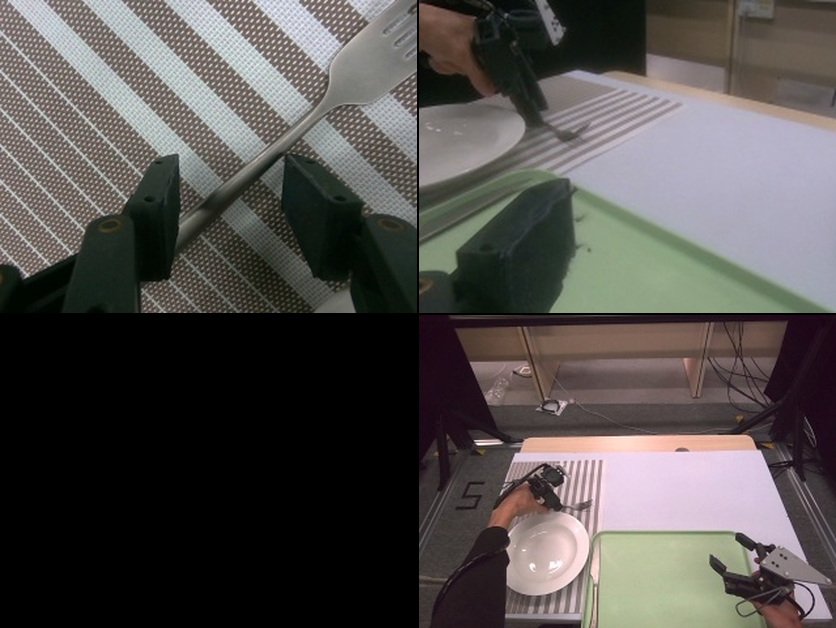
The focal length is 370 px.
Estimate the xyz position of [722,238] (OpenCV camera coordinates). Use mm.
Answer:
(79, 68, 294)

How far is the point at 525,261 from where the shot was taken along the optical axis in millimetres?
71

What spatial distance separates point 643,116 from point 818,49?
1.163 m

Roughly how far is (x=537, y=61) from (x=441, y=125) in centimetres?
30.1

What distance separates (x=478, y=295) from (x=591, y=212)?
266mm

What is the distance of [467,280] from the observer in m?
0.066

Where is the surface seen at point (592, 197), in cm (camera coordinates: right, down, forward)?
(-3.0, 3.8, 34.3)

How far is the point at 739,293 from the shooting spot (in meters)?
0.237

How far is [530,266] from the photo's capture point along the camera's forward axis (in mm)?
73

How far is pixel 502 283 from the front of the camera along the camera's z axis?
0.065 metres

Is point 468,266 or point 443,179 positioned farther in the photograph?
point 443,179

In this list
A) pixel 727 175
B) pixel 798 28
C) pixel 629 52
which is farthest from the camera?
pixel 798 28

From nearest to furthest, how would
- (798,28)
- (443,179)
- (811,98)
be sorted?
(443,179), (798,28), (811,98)

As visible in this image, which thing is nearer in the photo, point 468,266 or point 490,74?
point 468,266

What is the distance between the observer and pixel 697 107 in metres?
0.550

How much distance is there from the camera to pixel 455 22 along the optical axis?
17.58 inches

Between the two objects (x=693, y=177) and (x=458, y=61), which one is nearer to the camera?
(x=693, y=177)

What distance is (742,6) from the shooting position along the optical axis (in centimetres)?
146.5

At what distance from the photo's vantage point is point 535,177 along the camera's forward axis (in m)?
0.386

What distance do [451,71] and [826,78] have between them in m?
1.381

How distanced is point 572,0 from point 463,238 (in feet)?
2.021

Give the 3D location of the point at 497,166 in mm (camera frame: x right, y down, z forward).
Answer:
(-143, 11, 429)

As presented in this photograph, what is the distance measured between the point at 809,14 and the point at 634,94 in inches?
42.61
